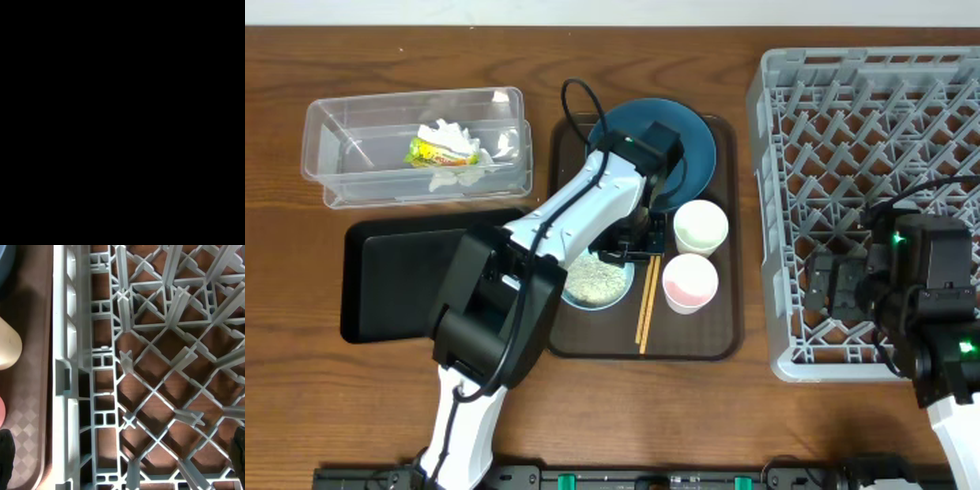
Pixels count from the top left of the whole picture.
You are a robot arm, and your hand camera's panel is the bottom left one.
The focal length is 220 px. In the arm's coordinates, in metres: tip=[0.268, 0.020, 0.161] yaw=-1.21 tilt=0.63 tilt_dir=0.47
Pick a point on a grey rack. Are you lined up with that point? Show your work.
Grey rack: at (175, 347)
Spot straight below the gripper: (129, 425)
Offset right in the picture ~ 0.056 m
Offset up in the picture ~ 0.091 m
Picture right, in the arm's axes = (cos(yaw), sin(yaw)) = (cos(-1.21), sin(-1.21)) = (0.353, -0.936)
Picture up, in the arm's axes = (-sin(yaw), cos(yaw)) = (0.936, 0.353)
Move = offset right * picture right + offset up * picture up = 0.056 * (0.353, -0.936) + 0.091 * (0.936, 0.353) = (0.105, -0.020) m
New position = tip + move = (0.268, 0.020) + (0.105, -0.020) = (0.373, 0.000) m
Length of the move = sqrt(0.105**2 + (-0.020)**2) = 0.107 m
Lined up (within 0.02 m)? 0.107 >= 0.02, so no
